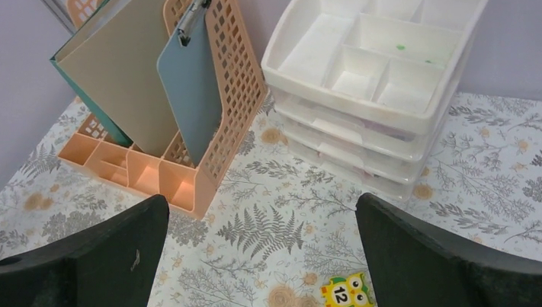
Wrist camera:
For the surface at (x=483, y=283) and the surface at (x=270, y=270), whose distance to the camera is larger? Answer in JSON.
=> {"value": "surface at (x=270, y=270)"}
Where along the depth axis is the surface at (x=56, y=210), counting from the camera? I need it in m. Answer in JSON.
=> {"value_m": 0.701}
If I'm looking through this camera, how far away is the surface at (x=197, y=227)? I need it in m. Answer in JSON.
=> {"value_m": 0.606}
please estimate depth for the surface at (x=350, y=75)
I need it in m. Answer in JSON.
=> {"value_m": 0.442}
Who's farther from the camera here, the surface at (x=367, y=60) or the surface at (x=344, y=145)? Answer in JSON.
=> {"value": "surface at (x=344, y=145)"}
